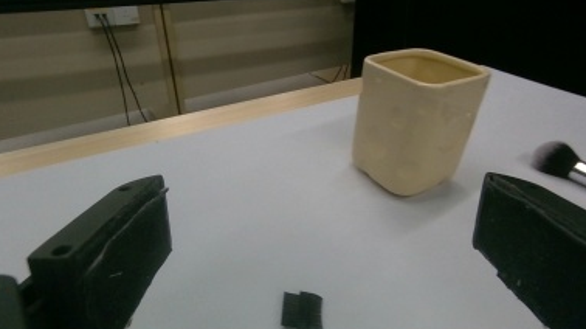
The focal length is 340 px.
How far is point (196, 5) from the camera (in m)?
1.358
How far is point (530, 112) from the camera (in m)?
0.464
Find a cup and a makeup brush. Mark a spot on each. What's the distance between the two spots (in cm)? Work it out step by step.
Cup: pixel (423, 86), depth ≈ 24.1 cm
Makeup brush: pixel (555, 162), depth ≈ 33.1 cm
Gap across the image ≈ 17.6 cm
Depth gap = 33.1 - 24.1 = 9.0 cm
Total distance = √(gap across the image² + depth gap²) = √(17.6² + 9.0²) = 19.8 cm
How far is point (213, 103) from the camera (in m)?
1.605
